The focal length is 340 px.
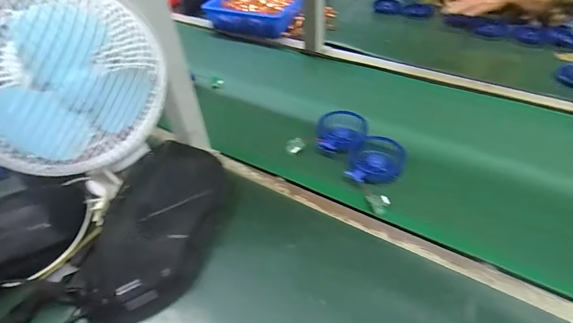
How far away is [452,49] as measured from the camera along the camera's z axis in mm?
906

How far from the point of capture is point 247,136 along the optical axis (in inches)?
32.92

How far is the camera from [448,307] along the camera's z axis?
383 millimetres

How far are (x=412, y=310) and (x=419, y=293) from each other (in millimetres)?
24

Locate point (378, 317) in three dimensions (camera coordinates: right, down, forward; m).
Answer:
(0.108, 0.183, 0.389)

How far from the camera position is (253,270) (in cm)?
43.4

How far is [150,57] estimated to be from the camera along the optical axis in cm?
44.7

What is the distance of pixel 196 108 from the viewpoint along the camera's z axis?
0.53m

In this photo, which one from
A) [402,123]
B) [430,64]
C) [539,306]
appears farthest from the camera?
[430,64]

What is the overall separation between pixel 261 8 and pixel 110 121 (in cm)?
58.3

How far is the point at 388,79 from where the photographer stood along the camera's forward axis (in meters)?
0.80

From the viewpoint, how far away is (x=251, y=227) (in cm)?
46.4

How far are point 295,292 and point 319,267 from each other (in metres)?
0.04

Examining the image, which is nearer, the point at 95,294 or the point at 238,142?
the point at 95,294

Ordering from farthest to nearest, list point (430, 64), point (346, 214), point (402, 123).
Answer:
1. point (430, 64)
2. point (402, 123)
3. point (346, 214)

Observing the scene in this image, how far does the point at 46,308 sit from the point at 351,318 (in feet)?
1.22

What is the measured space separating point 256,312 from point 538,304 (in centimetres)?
32.7

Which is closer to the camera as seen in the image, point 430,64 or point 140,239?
point 140,239

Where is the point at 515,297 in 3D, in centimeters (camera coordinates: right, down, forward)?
(26.8, 15.9, 38.4)

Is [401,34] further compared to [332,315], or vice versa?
[401,34]

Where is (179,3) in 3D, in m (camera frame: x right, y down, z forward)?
(-0.334, -0.491, 1.065)

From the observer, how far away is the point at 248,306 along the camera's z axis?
0.41m

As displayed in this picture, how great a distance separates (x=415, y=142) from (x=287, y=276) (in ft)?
1.82
